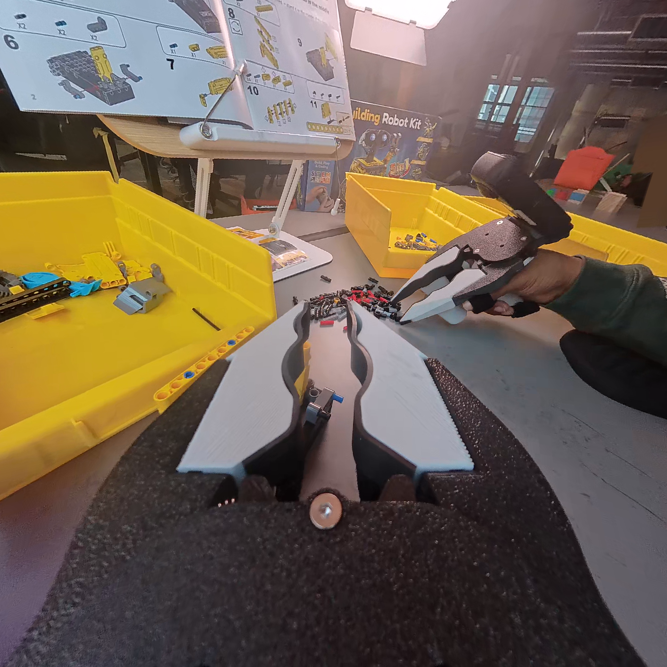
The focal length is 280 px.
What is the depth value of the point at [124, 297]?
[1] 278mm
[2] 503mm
[1]
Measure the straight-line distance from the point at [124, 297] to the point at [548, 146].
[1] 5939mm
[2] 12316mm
[1]
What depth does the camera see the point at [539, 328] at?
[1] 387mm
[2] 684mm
[1]
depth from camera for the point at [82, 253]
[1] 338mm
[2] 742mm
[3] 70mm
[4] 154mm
[1]
